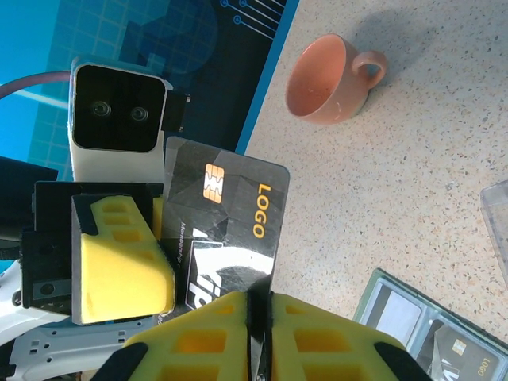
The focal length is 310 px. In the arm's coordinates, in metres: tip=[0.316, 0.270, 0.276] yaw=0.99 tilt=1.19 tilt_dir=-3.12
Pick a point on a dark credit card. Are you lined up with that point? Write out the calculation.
Dark credit card: pixel (225, 196)
Where the gripper would land if lowered straight down: right of the picture
Gap right in the picture ~ 0.004 m
Gap up in the picture ~ 0.032 m
Picture right, in the arm's axes = (cos(yaw), sin(yaw)) = (cos(0.99), sin(0.99)) = (0.549, 0.836)
Picture up, in the arm's axes = (-sin(yaw), cos(yaw)) = (-0.836, 0.549)
Move = gap right * picture right + gap up * picture up = 0.004 * (0.549, 0.836) + 0.032 * (-0.836, 0.549) = (-0.025, 0.021) m
New position = tip + move = (0.316, 0.270) + (-0.025, 0.021) = (0.291, 0.291) m
Length of the move = sqrt((-0.025)**2 + 0.021**2) = 0.033 m
Lined up (within 0.02 m)? 0.033 >= 0.02, so no
